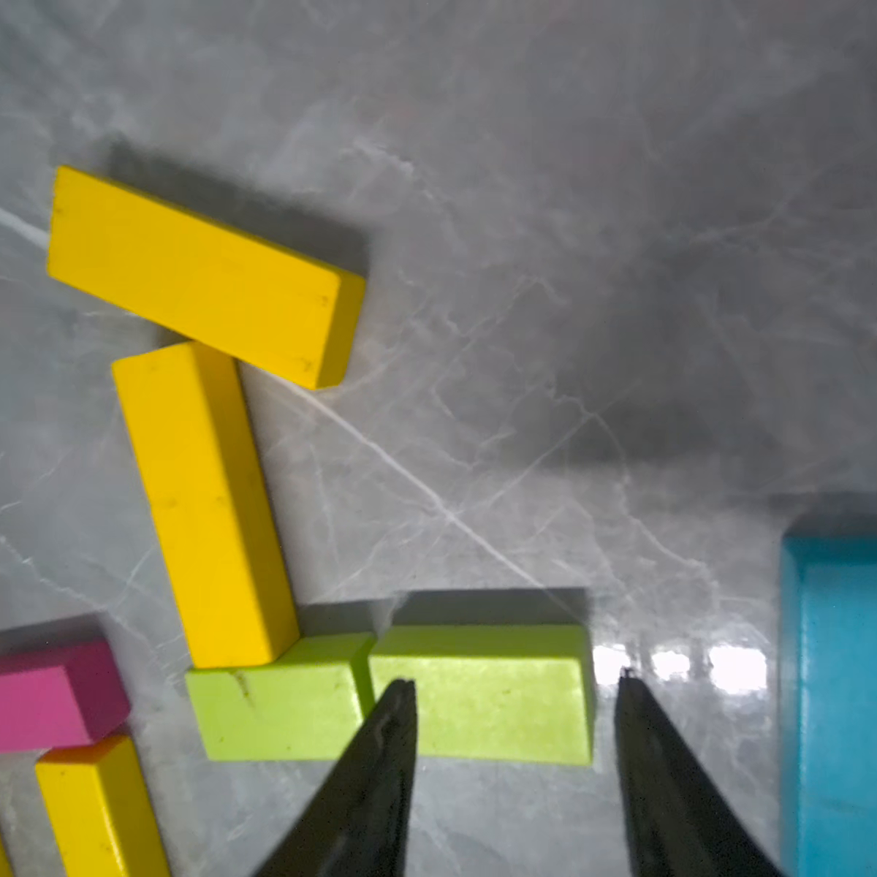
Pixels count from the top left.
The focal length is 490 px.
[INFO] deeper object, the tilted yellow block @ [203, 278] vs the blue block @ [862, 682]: the tilted yellow block
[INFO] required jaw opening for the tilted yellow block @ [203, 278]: 3 centimetres
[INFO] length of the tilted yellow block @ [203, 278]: 9 centimetres
